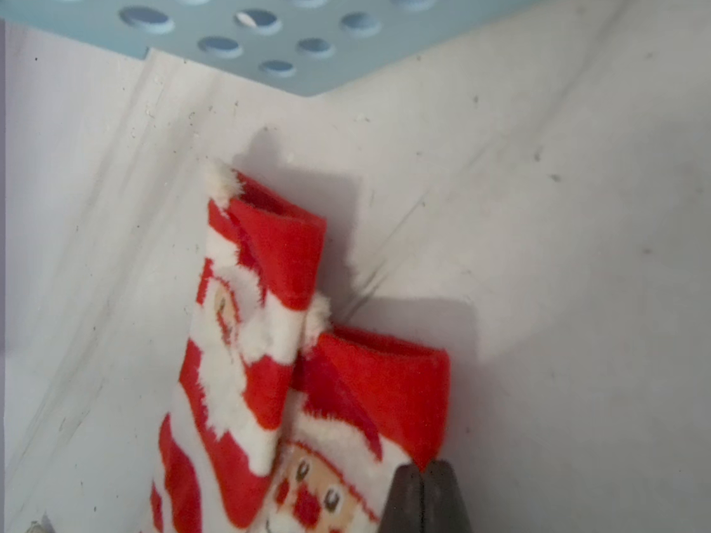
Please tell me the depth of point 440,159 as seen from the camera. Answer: About 10.4 cm from the camera.
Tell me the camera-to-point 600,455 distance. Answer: That's 8.1 cm.
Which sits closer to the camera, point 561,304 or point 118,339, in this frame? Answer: Point 561,304.
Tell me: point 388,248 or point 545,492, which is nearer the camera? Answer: Point 545,492 sits closer.
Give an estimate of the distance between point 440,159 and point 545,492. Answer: It's about 7.5 cm.
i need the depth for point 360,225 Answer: Depth: 12.5 cm.
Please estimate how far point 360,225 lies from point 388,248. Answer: 1.3 cm or so.
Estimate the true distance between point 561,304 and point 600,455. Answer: I get 2.9 cm.
